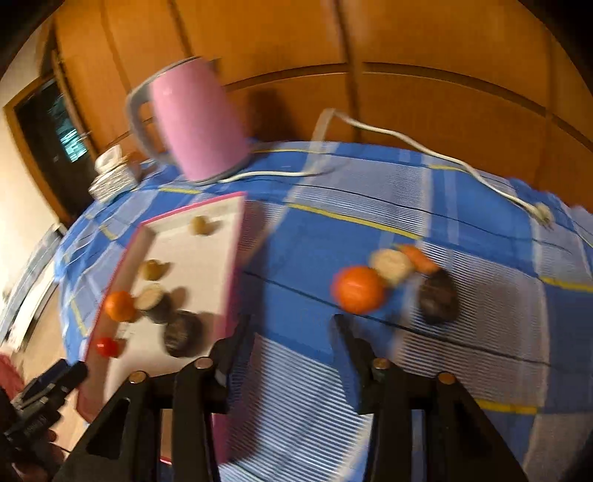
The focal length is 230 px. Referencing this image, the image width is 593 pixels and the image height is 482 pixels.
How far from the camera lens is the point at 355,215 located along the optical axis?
0.849 ft

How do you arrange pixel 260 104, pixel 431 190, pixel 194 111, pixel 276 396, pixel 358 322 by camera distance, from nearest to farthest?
1. pixel 276 396
2. pixel 358 322
3. pixel 431 190
4. pixel 194 111
5. pixel 260 104

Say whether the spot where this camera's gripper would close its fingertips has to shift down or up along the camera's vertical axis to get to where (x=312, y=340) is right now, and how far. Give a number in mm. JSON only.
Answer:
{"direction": "down", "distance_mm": 30}

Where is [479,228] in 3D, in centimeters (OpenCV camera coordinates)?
(22.9, -3.6, 20.8)

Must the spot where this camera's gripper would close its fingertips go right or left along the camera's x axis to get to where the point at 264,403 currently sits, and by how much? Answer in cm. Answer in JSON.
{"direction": "left", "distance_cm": 2.2}

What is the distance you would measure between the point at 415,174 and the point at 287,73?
1.025 ft

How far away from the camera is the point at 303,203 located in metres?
0.287

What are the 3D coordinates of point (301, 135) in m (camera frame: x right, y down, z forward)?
(0.019, -0.263, 0.438)

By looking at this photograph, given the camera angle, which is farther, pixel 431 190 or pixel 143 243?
pixel 143 243

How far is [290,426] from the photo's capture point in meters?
0.132

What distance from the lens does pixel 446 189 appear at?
0.258 meters

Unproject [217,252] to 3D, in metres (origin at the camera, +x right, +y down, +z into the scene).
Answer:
(-0.088, -0.007, 0.258)

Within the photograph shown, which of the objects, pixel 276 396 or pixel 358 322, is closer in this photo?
pixel 276 396

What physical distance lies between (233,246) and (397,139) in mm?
349

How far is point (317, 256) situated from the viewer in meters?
0.232

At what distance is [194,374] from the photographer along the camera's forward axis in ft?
0.225

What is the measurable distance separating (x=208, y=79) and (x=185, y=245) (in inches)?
10.98

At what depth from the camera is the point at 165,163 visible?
37.8 cm

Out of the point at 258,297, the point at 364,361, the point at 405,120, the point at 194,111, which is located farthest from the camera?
the point at 405,120

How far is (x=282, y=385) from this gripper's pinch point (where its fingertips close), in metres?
0.066

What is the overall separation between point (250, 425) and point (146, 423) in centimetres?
11.5

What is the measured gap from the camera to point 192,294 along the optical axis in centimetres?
22.4

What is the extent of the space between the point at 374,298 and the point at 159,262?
247 millimetres

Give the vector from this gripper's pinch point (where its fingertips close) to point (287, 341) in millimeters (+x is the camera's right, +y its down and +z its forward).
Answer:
(-5, 31, 49)

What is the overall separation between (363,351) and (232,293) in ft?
0.451

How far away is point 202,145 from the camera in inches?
13.04

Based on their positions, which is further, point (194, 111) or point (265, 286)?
point (194, 111)
